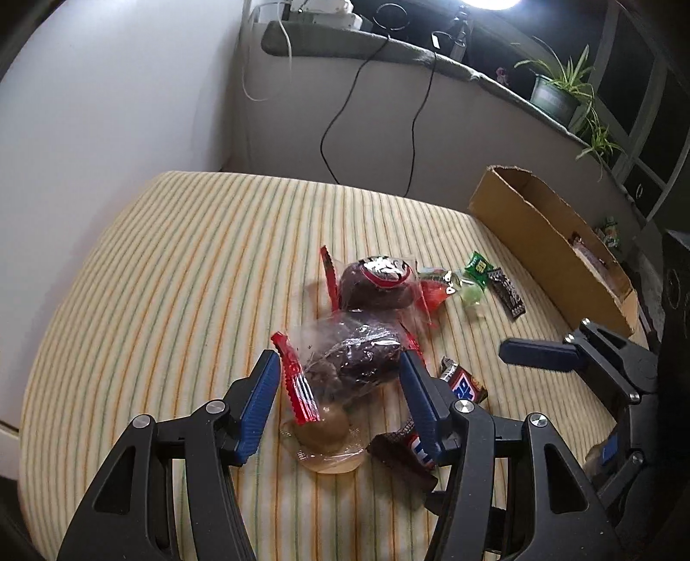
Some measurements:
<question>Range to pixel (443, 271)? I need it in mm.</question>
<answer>185 mm.</answer>
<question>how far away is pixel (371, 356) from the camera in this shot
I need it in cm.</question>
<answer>12.2 cm.</answer>
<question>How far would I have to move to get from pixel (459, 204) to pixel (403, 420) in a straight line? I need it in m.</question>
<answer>0.634 m.</answer>
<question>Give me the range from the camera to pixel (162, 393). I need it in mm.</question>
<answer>108 mm.</answer>
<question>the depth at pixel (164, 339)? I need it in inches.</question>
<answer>5.0 in.</answer>
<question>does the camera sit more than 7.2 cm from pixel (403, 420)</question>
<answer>Yes.</answer>
